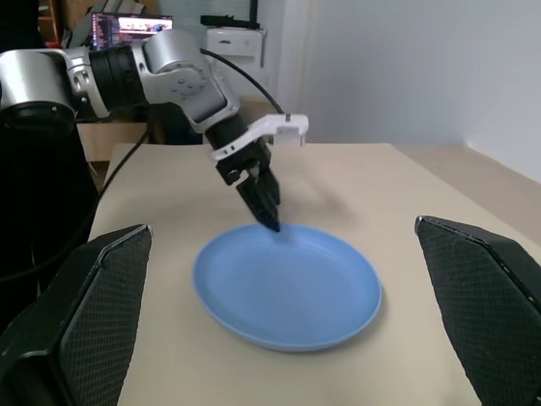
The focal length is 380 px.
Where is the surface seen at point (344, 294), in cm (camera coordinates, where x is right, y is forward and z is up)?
(7.4, 38.7, -9.2)

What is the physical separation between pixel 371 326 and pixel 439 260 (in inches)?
11.29

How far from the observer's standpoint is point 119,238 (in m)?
0.08

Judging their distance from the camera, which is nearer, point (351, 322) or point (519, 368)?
point (519, 368)

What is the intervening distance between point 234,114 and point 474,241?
0.37 metres

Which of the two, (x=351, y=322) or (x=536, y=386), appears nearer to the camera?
(x=536, y=386)

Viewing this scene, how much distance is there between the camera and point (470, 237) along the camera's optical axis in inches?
3.19

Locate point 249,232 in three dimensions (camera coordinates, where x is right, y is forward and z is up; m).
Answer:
(-0.025, 0.453, -0.035)

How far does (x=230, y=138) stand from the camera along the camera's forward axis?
42.5 cm

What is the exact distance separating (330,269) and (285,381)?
0.506 feet

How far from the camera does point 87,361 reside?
62mm

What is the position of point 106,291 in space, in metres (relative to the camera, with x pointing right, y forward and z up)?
(-0.031, 0.069, -0.017)

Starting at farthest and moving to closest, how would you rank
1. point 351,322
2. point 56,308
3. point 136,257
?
point 351,322 > point 136,257 > point 56,308

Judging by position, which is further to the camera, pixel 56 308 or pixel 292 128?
pixel 292 128

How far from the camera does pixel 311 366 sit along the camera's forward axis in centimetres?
30.8

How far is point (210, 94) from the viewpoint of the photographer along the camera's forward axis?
398 mm

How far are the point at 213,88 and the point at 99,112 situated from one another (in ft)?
0.38

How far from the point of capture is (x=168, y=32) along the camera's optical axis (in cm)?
37.1

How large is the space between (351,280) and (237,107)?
0.22 m

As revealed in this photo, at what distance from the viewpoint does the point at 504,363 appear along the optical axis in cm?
7.0

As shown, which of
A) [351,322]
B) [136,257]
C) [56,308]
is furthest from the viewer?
[351,322]

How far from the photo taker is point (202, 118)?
412 millimetres
